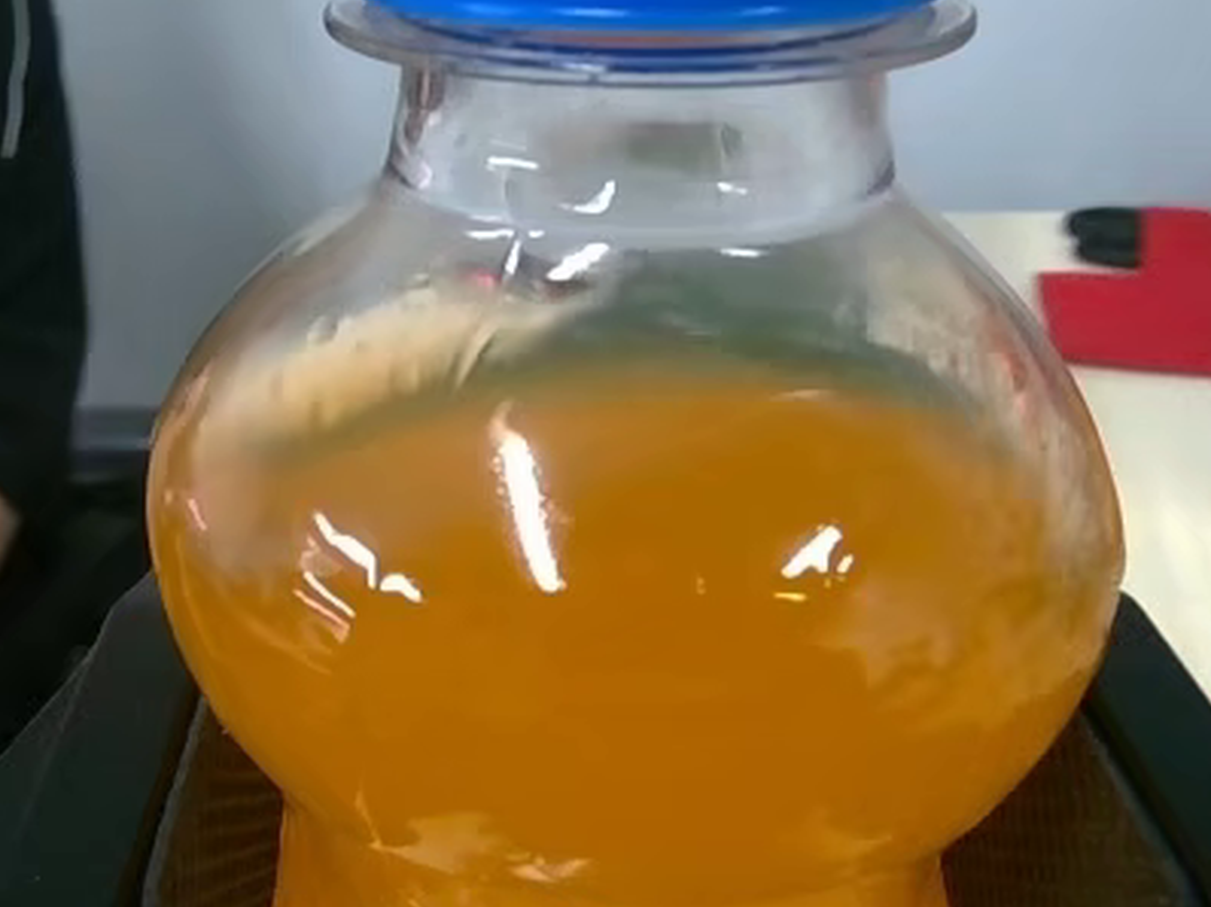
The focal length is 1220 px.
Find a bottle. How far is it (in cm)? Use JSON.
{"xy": [731, 655], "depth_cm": 5.9}
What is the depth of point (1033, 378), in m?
0.068
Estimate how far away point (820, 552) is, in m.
0.060
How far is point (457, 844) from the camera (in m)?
0.063
